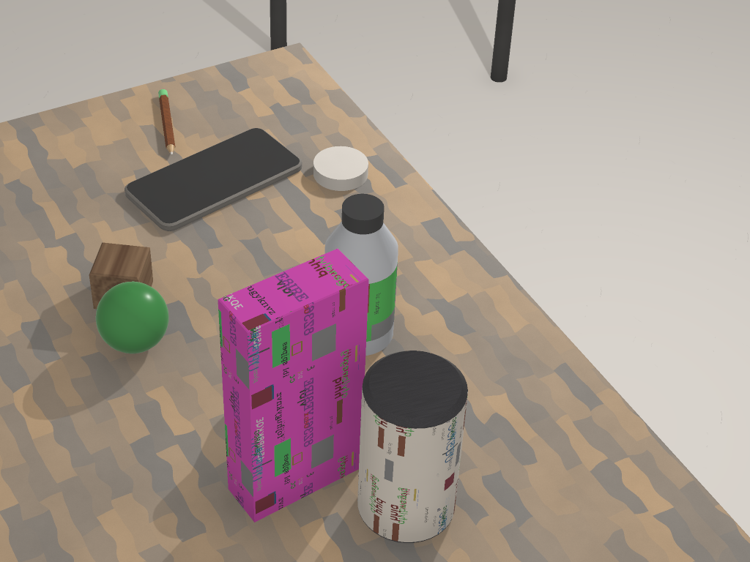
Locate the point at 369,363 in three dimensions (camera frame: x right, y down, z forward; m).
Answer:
(-0.004, 0.062, 1.070)

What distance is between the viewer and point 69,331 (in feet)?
3.556

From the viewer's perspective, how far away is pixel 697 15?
259.3cm

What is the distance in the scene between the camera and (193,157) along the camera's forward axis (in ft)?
4.054

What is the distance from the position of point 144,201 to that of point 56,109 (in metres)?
0.170

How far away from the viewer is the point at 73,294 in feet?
3.657

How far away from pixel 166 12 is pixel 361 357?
1.745 metres

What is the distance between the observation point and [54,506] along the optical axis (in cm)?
96.0

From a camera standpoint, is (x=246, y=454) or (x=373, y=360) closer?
(x=246, y=454)

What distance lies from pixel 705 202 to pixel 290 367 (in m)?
1.437

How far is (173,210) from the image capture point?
46.53 inches

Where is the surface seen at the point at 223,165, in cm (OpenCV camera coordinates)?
(-13.0, -10.0, 122.9)

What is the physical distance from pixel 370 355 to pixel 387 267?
0.084 meters

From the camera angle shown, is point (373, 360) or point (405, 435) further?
point (373, 360)

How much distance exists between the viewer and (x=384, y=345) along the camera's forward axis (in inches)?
42.48

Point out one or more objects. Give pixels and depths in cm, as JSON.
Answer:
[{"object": "ball", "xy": [132, 317], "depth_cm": 103.3}, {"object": "can", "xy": [410, 445], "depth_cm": 87.7}]

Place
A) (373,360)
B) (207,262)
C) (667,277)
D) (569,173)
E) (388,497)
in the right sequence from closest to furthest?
(388,497) < (373,360) < (207,262) < (667,277) < (569,173)

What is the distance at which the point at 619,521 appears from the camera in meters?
0.967
